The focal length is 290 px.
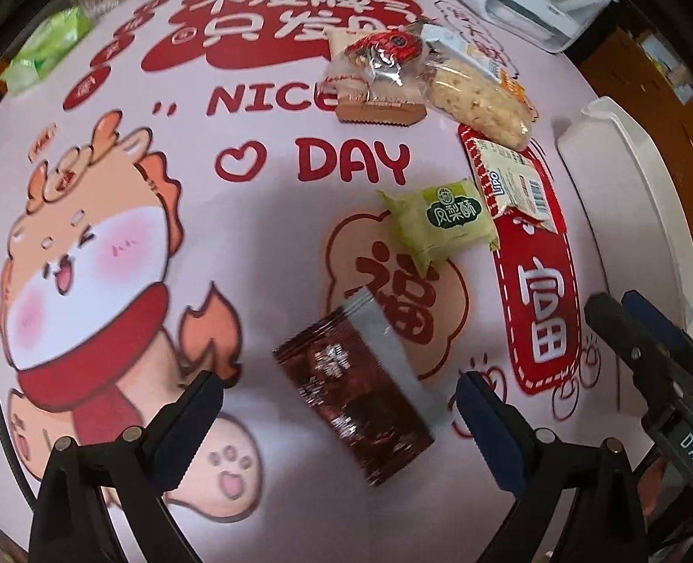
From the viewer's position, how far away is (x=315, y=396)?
0.117m

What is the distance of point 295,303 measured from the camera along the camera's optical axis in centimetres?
13.0

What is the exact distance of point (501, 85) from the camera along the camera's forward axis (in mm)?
179

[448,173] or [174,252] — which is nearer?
[174,252]

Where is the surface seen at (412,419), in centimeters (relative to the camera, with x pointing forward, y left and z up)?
(11.4, -2.9, -6.0)

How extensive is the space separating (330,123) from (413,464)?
19.8 centimetres

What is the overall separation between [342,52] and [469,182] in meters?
0.122

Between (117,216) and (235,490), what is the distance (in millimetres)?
158

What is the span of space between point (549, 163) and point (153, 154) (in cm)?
31.1

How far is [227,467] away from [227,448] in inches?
0.43

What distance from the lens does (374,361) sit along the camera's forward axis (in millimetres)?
121

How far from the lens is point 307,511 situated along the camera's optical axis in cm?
10.8

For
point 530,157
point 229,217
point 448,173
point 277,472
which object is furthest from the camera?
point 530,157

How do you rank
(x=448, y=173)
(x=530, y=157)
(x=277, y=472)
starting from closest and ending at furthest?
1. (x=277, y=472)
2. (x=448, y=173)
3. (x=530, y=157)

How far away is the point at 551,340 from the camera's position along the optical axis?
158 millimetres

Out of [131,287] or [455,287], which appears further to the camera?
[455,287]

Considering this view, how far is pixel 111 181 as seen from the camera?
12.2 cm

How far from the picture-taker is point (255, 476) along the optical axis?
0.108m

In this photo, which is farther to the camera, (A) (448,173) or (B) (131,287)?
(A) (448,173)

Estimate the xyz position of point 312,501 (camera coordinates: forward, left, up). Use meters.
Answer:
(0.110, 0.016, -0.108)

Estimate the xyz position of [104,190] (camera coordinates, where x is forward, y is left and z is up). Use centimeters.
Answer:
(12.0, 14.3, 5.7)

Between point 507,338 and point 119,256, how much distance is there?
0.223 meters

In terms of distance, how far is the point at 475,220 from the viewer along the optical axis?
141 mm
